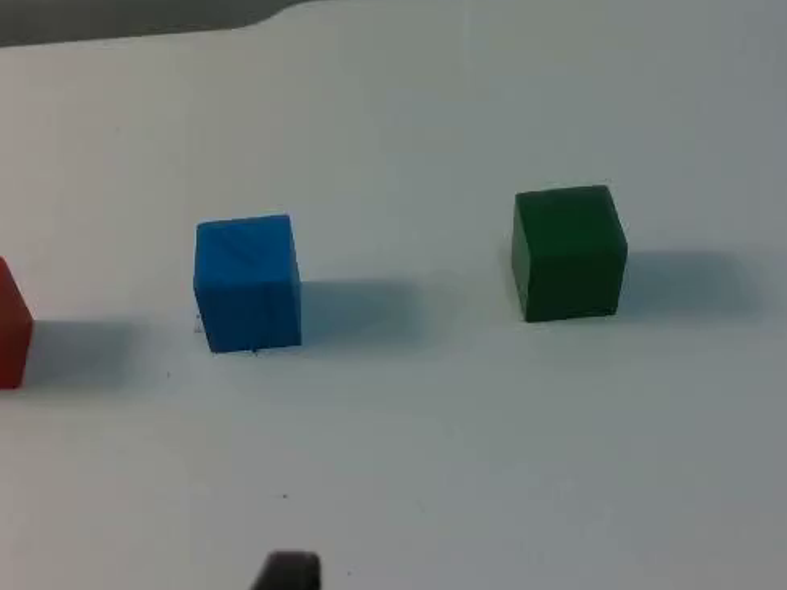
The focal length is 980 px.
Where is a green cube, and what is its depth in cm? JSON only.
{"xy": [570, 251], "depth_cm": 48.3}
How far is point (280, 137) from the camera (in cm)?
64.0
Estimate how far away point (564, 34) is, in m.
0.695
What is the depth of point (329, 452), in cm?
47.4
